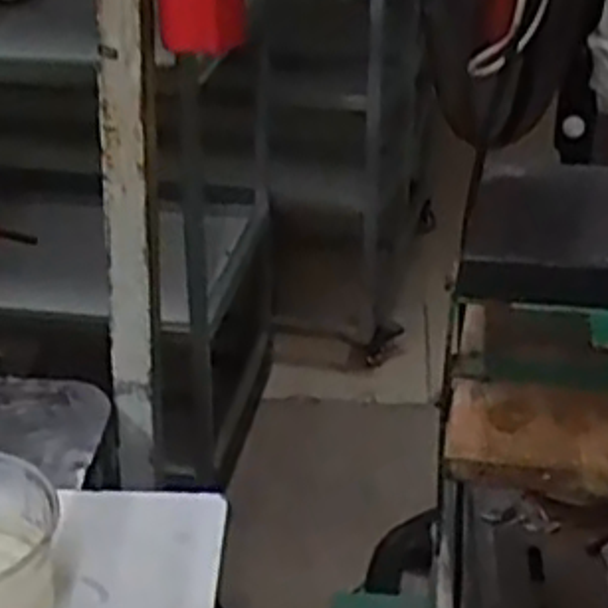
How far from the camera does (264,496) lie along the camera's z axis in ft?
6.155

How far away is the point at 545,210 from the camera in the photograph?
2.824 feet

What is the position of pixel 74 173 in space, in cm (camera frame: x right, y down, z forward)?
(-46.8, -26.5, 224.8)

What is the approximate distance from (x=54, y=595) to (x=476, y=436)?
24.8 cm

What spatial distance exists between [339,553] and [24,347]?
30.27 inches

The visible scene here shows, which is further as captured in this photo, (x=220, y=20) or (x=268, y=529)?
(x=268, y=529)

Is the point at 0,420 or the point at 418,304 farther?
the point at 418,304

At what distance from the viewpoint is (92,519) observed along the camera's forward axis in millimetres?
650

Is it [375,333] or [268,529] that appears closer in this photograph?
[268,529]

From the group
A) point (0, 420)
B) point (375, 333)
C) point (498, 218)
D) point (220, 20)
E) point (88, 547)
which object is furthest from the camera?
point (375, 333)

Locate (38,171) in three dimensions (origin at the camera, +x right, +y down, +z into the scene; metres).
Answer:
(-0.530, -0.264, 2.198)

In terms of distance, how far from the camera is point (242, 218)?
2039mm

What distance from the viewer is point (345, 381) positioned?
2187 mm

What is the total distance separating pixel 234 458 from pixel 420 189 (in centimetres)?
102.2

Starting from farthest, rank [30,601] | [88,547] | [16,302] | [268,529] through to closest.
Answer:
[268,529]
[16,302]
[88,547]
[30,601]

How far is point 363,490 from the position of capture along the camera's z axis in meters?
1.935

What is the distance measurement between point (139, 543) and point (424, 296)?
1.850 meters

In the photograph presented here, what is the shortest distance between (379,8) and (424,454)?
804mm

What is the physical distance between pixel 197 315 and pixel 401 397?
1.882ft

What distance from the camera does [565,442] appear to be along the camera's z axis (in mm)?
613

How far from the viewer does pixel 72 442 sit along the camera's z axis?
0.746 m

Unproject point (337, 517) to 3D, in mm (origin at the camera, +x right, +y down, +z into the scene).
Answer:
(58, 369, 1885)

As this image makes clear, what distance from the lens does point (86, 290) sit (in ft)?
5.577
